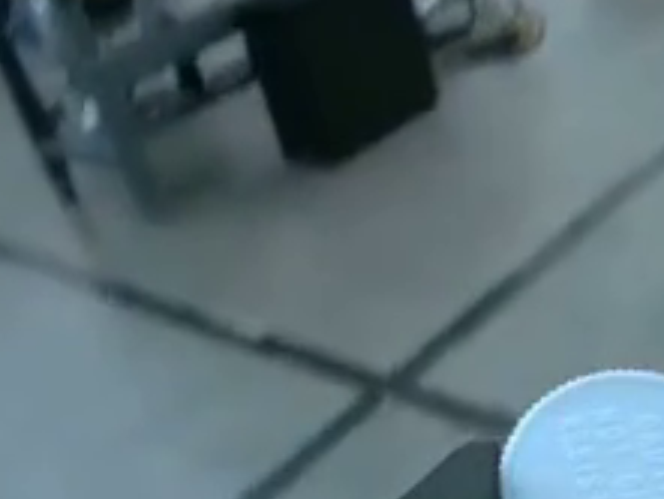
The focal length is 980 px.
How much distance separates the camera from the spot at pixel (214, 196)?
349 centimetres.

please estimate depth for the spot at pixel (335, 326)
Roughly 250 centimetres.

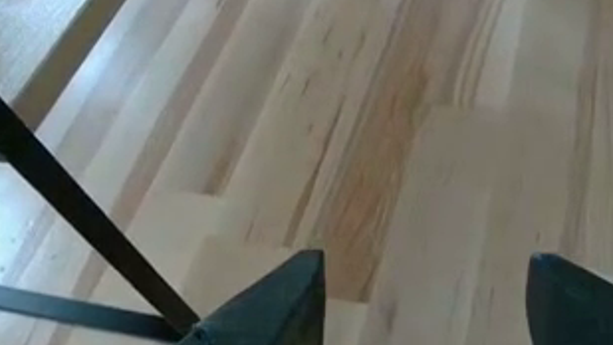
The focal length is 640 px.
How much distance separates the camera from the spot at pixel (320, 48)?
38 centimetres.

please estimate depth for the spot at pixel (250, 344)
Roughly 7 centimetres.

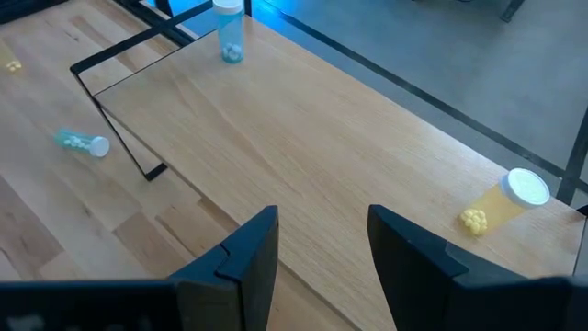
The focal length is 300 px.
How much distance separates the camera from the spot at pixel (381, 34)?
210 centimetres.

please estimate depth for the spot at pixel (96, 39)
Roughly 53 centimetres.

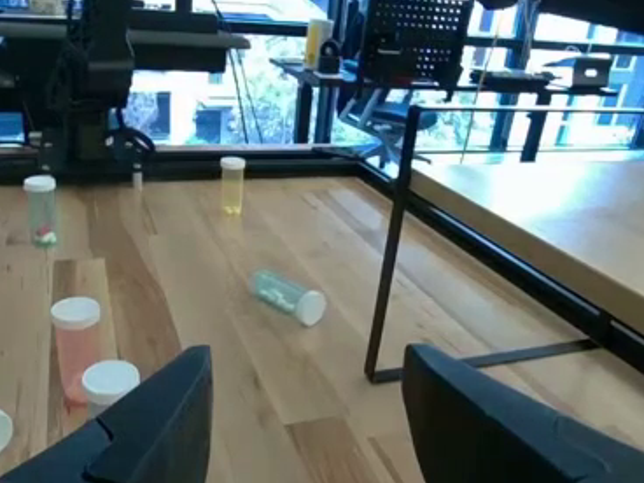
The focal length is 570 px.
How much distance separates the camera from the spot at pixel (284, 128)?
342 centimetres.

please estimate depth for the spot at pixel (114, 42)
Roughly 62 centimetres.

